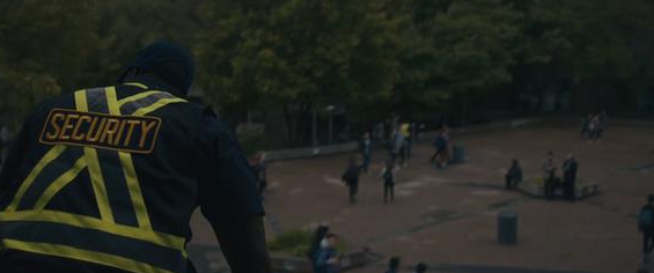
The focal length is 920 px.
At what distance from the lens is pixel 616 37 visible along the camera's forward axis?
176ft

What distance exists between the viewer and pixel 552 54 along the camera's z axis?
2129 inches

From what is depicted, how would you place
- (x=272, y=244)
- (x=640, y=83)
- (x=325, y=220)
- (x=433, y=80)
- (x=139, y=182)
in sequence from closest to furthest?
(x=139, y=182) < (x=272, y=244) < (x=325, y=220) < (x=433, y=80) < (x=640, y=83)

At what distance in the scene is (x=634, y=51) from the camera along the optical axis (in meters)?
55.7

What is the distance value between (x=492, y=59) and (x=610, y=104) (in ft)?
54.1

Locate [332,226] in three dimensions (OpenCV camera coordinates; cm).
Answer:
(14, 216, 2220)

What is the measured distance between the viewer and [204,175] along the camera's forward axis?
220 centimetres

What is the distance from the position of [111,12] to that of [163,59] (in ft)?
110

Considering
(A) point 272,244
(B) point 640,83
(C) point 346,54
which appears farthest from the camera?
(B) point 640,83

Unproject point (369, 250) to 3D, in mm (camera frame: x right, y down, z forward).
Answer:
(893, 2388, 19359)

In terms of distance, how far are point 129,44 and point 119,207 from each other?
3434cm

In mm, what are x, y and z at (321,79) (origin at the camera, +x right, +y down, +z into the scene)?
(-222, -2147, 34466)

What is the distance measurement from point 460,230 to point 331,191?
618 centimetres

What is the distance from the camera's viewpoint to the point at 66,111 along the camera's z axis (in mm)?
2251

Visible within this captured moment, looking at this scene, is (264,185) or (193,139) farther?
(264,185)

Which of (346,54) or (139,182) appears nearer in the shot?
(139,182)

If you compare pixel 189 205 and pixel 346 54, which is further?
pixel 346 54

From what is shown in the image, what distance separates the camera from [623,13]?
5320 centimetres

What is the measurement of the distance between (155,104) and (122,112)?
9cm

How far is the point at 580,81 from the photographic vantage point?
62.3 m

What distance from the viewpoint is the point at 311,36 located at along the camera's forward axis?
3428 centimetres

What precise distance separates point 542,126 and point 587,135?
24.2 ft

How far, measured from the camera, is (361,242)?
2035 centimetres
